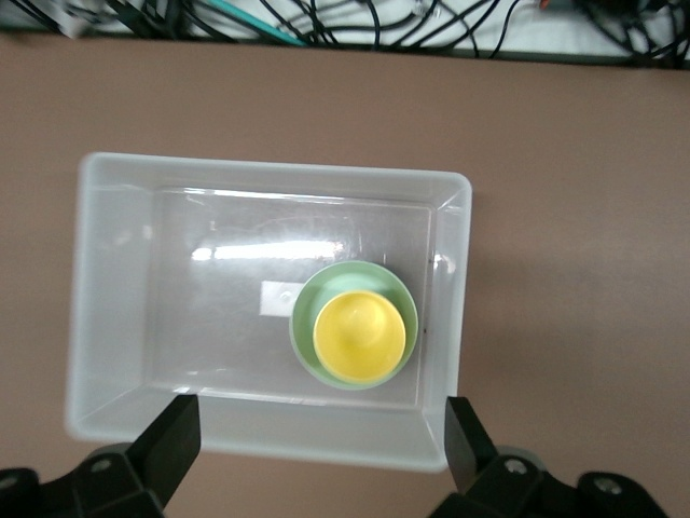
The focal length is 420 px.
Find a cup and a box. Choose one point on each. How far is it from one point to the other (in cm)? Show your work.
Cup: at (359, 335), depth ≈ 36.8 cm
Box: at (162, 291), depth ≈ 43.9 cm
Gap in the image plane ≈ 20.9 cm
Depth gap = 43.9 − 36.8 = 7.1 cm
Distance = √(gap in the image plane² + depth gap²) = √(20.9² + 7.1²) = 22.1 cm
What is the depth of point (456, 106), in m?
0.430
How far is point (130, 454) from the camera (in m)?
0.115
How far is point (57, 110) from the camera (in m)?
0.445
